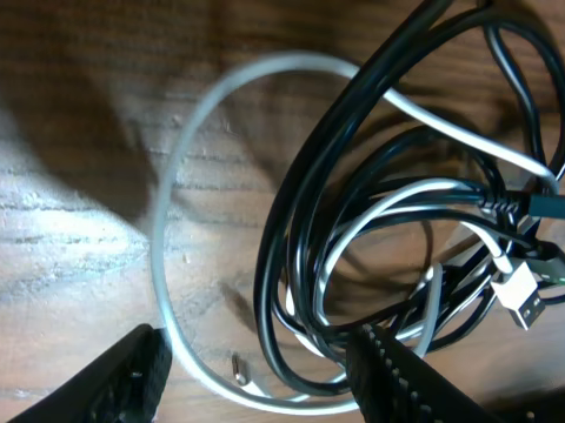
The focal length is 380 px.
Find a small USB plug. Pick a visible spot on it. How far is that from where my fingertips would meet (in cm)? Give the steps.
Where the fingertips would meet: pixel (256, 347), depth: about 9.5 cm
Small USB plug: pixel (518, 295), depth: about 13.9 cm
Forward = object depth - fingertip depth = 13.9 - 9.5 = 4.4 cm
Right of the fingertips: about 9.5 cm
Down from the fingertips: about -0.3 cm
Total distance = sqrt(forward^2 + right^2 + down^2) = sqrt(4.4^2 + 9.5^2 + (-0.3)^2) = 10.5 cm
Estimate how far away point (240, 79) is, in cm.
9.1
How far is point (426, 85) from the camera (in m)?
0.108
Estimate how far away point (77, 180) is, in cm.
9.4
